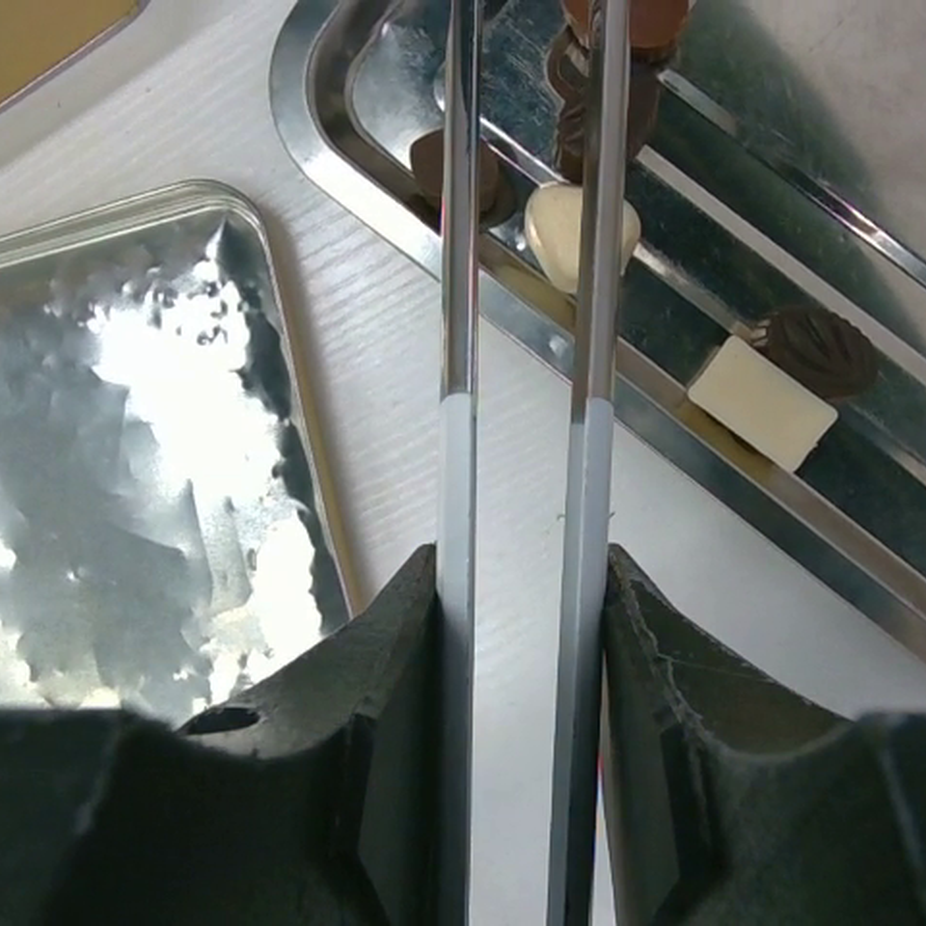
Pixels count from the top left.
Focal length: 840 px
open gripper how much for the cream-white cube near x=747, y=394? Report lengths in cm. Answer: I'd say 2.1 centimeters.
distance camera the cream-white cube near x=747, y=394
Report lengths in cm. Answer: Depth: 22.6 centimeters.
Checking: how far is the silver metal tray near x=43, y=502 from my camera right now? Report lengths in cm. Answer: Roughly 26.2 centimeters.
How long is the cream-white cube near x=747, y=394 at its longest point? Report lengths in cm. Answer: It measures roughly 3.6 centimeters.
